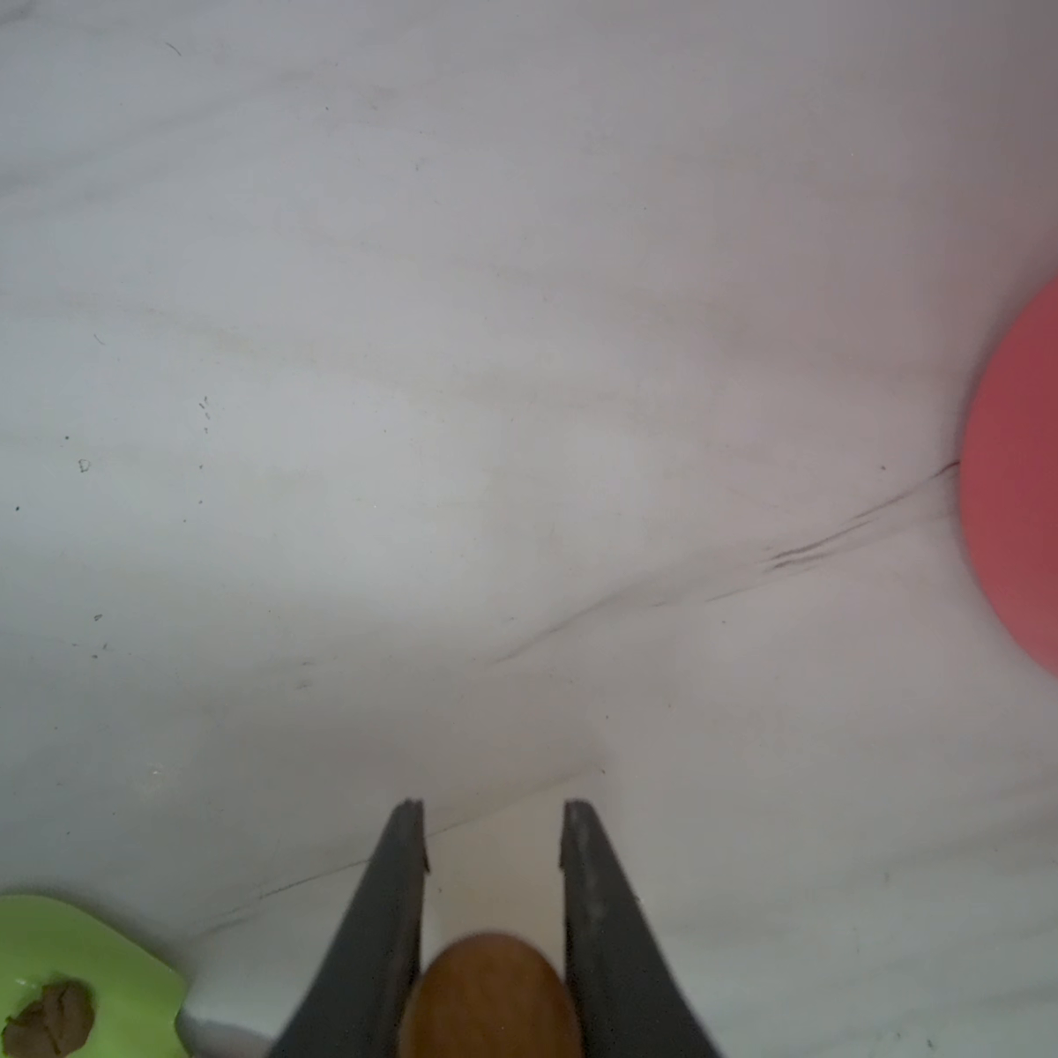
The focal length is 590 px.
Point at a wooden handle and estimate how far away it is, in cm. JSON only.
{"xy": [486, 1004], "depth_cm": 7.0}
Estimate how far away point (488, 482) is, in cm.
21.0
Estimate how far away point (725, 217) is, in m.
0.202
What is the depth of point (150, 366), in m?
0.210
